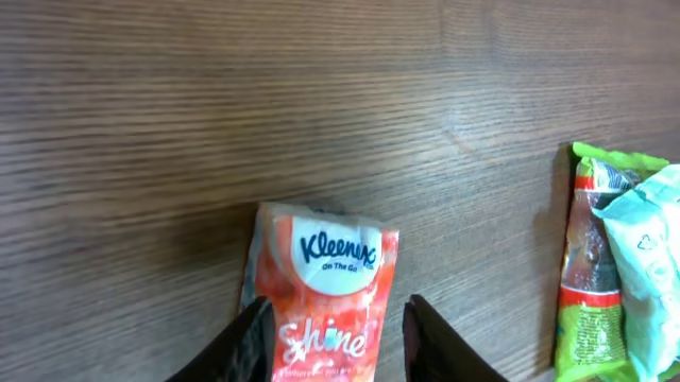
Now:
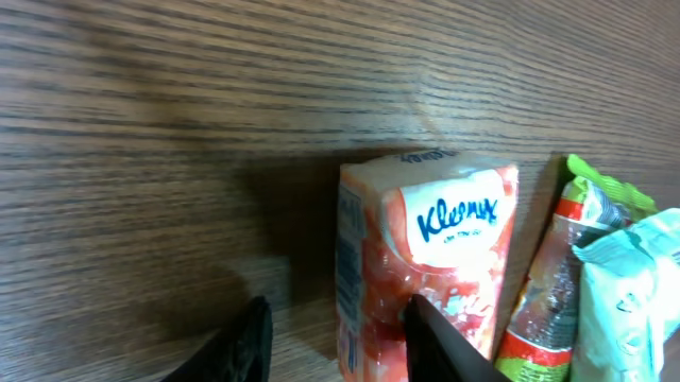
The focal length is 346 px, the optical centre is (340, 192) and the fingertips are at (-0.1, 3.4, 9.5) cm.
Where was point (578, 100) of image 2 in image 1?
[569, 102]
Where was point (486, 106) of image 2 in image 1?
[499, 126]
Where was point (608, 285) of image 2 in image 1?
[625, 232]
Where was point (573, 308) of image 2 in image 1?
[608, 257]
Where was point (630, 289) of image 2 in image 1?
[645, 231]
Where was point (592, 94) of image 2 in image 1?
[579, 95]
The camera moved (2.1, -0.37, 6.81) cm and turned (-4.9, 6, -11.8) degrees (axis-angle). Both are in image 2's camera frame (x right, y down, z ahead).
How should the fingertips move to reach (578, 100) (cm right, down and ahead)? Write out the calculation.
In image 1: (569, 102)
Lens distortion: small
Corrected for the turn = (569, 102) rotated by (4.9, -6, 11.8) degrees = (540, 120)
Disparity in x = 540 − 578 = -38 px
Pixels from centre = 540 − 340 = 200 px
Depth = (focal length × move right − pixels from centre × move ahead) / disparity = (346 × 2.1 − 200 × 6.81) / (-38) = (726.6 − 1362) / (-38) = -635.4 / (-38) = 16.7 cm
Right of the camera = (x − centre x) × depth / focal length = (578 − 340) × 16.7 / 346 = 11.5 cm
Down from the camera = (y − centre y) × depth / focal length = (100 − 192) × 16.7 / 346 = -4.4 cm
From the fingertips = (right, down, depth) − fingertips = (11.5, -4.4, 16.7) − (-0.1, 3.4, 9.5) = (11.6, -7.8, 7.2) cm
Between the fingers? no
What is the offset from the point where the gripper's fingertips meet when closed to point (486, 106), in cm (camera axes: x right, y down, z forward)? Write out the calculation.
In image 1: (499, 126)
Lens distortion: small
Corrected for the turn = (499, 126) rotated by (4.9, -6, 11.8) degrees = (472, 128)
Disparity in y = 128 − 106 = 22 px
Pixels from centre = 128 − 192 = -64 px
Depth = (focal length × move down − pixels from centre × move ahead) / disparity = (346 × (-0.37) − (-64) × 6.81) / 22 = (-128.02 − (-435.84)) / 22 = 307.82 / 22 = 14.0 cm
Right of the camera = (x − centre x) × depth / focal length = (486 − 340) × 14.0 / 346 = 5.9 cm
Down from the camera = (y − centre y) × depth / focal length = (106 − 192) × 14.0 / 346 = -3.5 cm
From the fingertips = (right, down, depth) − fingertips = (5.9, -3.5, 14.0) − (-0.1, 3.4, 9.5) = (6.0, -6.9, 4.5) cm
Between the fingers? no
